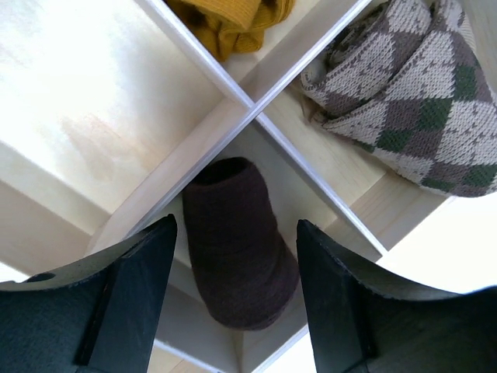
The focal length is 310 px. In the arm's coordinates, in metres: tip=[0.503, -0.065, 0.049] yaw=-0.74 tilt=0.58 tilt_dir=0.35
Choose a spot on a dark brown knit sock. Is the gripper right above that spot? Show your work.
Dark brown knit sock: pixel (244, 264)
Where the gripper would land: (235, 224)
Gap right in the image ≈ -0.001 m
Gap up in the image ≈ -0.009 m
Image right, in the arm's axes = (cos(yaw), sin(yaw)) = (cos(-0.74), sin(-0.74)) = (0.738, -0.674)
Image up, in the arm's axes = (-sin(yaw), cos(yaw)) = (0.674, 0.738)
Move = gap right * image right + gap up * image up = -0.001 * (0.738, -0.674) + (-0.009) * (0.674, 0.738) = (-0.007, -0.006) m
Target = tip + move = (0.503, -0.065) + (-0.007, -0.006) = (0.496, -0.071) m
Distance to move = sqrt((-0.007)^2 + (-0.006)^2) = 0.009 m
Lined up (within 0.02 m)? 0.009 < 0.02, so yes
